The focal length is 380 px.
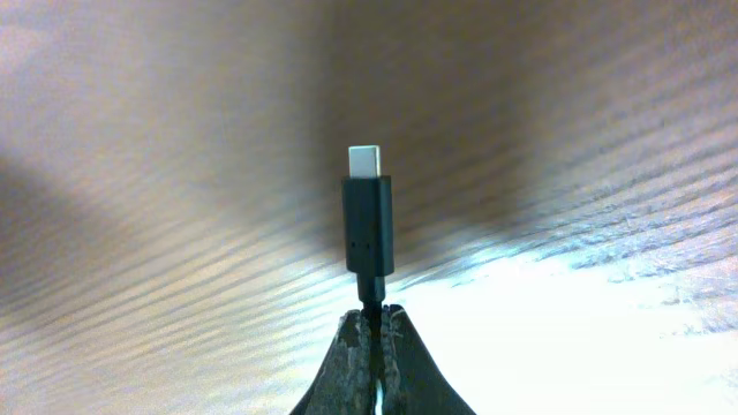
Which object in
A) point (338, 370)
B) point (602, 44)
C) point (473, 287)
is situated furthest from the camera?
point (473, 287)

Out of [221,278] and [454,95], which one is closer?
[454,95]

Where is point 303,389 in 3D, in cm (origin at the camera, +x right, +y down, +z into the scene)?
(-2.4, 7.1, 14.5)

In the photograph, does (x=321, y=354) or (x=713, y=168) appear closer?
(x=713, y=168)

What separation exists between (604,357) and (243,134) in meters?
0.13

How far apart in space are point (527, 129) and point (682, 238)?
51 mm

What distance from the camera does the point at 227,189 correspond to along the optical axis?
0.13 metres

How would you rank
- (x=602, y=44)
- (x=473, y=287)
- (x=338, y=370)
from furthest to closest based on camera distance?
(x=473, y=287) → (x=602, y=44) → (x=338, y=370)

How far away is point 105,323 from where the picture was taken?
0.16 metres

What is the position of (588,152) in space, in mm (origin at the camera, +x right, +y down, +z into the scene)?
(61, -14, 101)

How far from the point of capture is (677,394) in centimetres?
11.1

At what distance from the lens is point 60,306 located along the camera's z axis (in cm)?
16.7

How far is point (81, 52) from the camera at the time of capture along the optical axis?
131mm

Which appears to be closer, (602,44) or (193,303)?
(602,44)

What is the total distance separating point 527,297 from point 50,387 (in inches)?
8.89

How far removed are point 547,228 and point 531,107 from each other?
3.5cm

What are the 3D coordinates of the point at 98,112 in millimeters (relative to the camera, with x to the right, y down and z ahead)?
(-98, -34, 136)

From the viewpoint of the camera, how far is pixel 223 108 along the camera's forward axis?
0.406 feet

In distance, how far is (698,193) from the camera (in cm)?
9.7

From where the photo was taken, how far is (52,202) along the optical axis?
0.15 meters

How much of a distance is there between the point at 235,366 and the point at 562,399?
0.395ft

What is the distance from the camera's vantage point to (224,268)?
14.0cm
